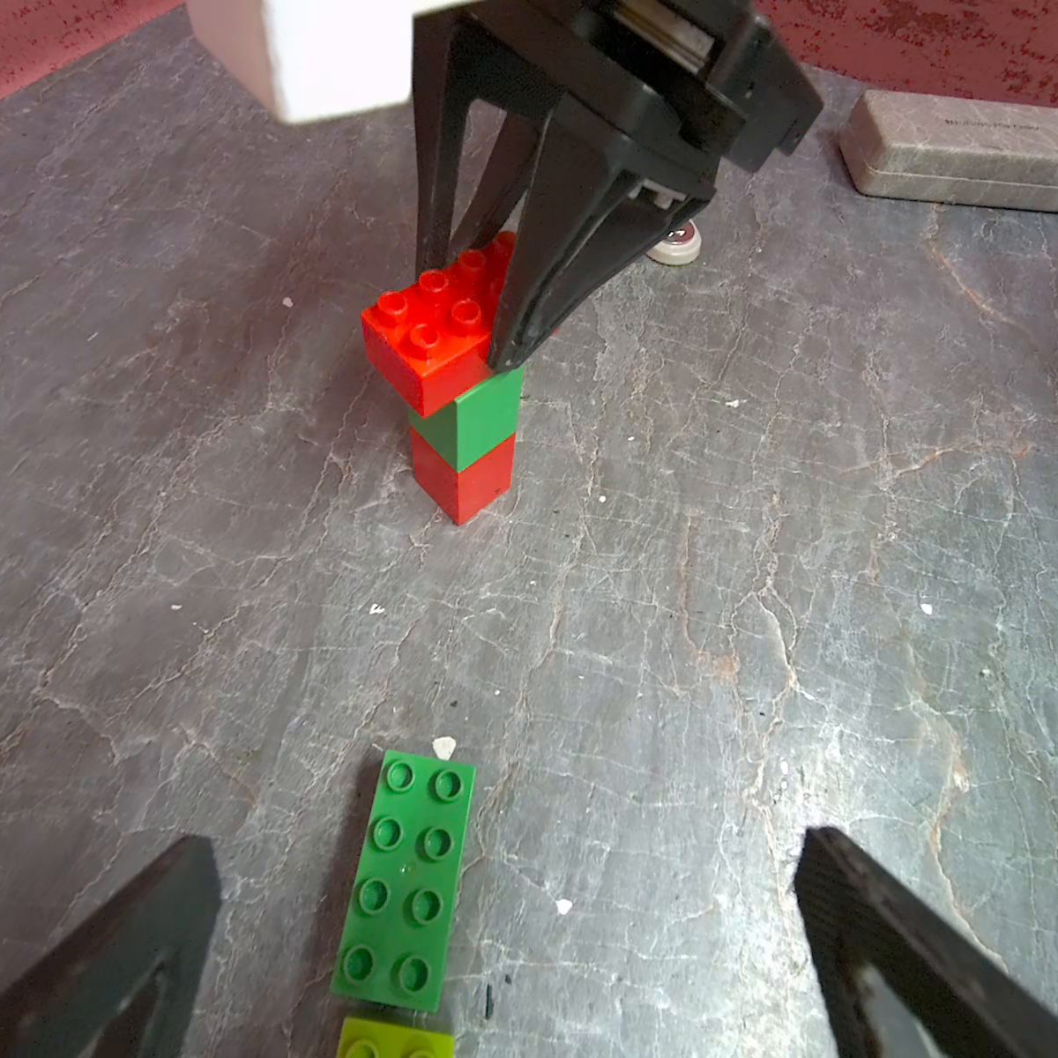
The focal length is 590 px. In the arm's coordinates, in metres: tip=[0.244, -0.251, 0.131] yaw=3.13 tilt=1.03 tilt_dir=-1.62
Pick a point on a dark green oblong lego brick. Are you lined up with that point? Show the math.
Dark green oblong lego brick: at (399, 920)
Where the gripper would land if lowered vertically: (490, 894)
Offset right in the image ≈ -0.027 m
Offset up in the image ≈ -0.007 m
Image right, in the arm's axes = (cos(yaw), sin(yaw)) = (cos(3.13), sin(3.13)) = (-1.000, 0.012)
Image up, in the arm's axes = (-sin(yaw), cos(yaw)) = (-0.012, -1.000)
Move = offset right × image right + offset up × image up = -0.027 × (-1.000, 0.012) + (-0.007) × (-0.012, -1.000) = (0.027, 0.007) m
Target = tip + move = (0.244, -0.251) + (0.027, 0.007) = (0.271, -0.244) m
Distance to move = √(0.027² + 0.007²) = 0.028 m
Lined up (within 0.02 m)? 0.028 ≥ 0.02, so no
